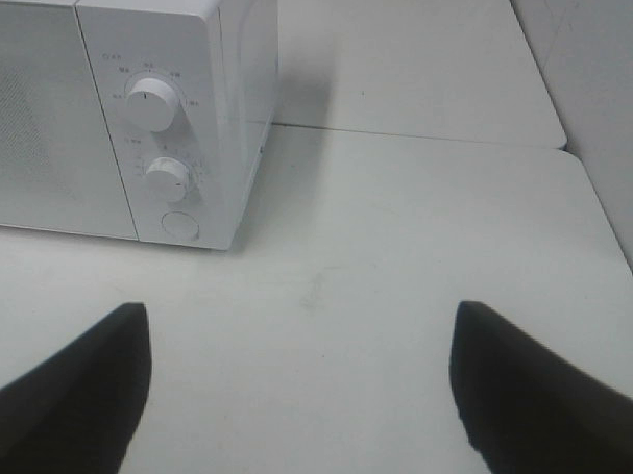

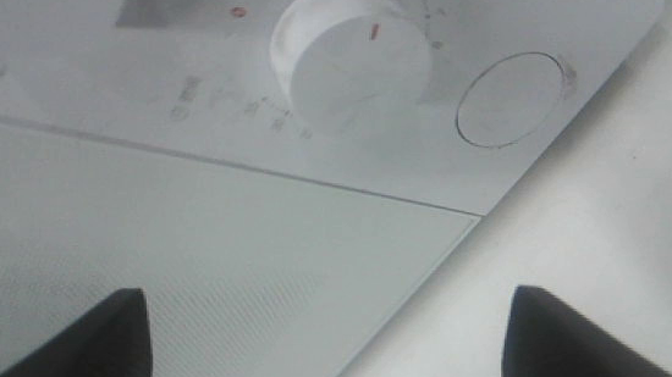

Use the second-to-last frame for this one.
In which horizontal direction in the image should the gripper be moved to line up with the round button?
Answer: left
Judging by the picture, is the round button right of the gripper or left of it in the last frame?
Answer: right
